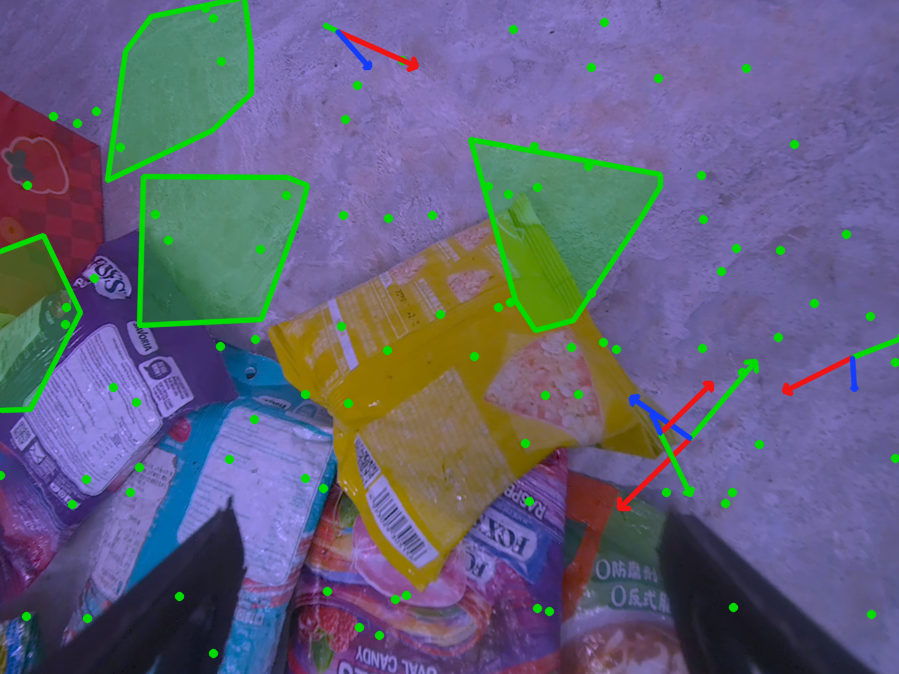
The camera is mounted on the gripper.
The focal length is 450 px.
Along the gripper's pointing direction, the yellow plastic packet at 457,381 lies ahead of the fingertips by seven centimetres.
